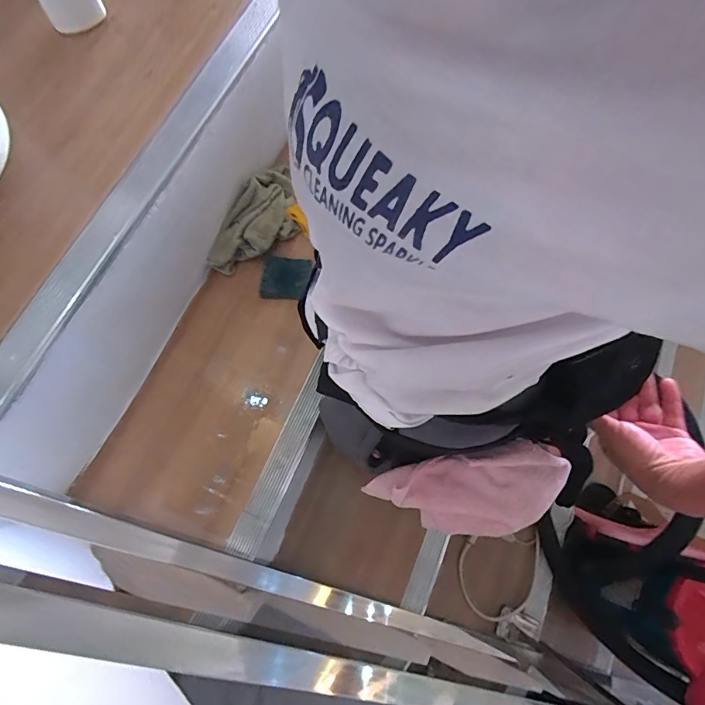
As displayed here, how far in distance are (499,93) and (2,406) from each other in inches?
20.33

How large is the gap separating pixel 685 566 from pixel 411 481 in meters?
0.730

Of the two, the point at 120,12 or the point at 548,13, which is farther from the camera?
the point at 120,12

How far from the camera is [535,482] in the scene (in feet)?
1.429

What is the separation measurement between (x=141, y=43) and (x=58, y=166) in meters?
0.211

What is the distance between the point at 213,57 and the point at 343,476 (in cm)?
68.2

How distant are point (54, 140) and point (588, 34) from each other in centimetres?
61.1

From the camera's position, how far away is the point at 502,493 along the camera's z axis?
42.3cm

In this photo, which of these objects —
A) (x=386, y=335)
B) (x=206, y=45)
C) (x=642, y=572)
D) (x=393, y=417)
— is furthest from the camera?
(x=642, y=572)

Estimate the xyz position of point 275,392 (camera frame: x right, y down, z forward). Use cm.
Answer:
(-11.7, 6.1, 64.1)

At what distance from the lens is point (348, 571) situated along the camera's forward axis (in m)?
0.716

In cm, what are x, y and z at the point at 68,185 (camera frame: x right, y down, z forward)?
(-32.7, -19.2, 48.6)

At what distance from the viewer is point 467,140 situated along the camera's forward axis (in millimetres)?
124

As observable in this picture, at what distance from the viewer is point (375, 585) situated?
2.314ft

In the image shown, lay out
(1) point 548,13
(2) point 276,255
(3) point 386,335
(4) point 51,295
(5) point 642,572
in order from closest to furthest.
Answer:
1. (1) point 548,13
2. (3) point 386,335
3. (4) point 51,295
4. (2) point 276,255
5. (5) point 642,572

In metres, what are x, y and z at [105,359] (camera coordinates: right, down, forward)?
(-0.314, 0.009, 0.538)

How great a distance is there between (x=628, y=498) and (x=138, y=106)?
1.341 metres

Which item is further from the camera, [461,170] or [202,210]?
[202,210]

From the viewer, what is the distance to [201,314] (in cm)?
66.8

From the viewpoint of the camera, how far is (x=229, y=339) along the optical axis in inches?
25.99

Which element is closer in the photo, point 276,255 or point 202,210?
point 202,210

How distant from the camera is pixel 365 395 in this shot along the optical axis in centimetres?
35.2

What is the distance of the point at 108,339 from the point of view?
1.726ft
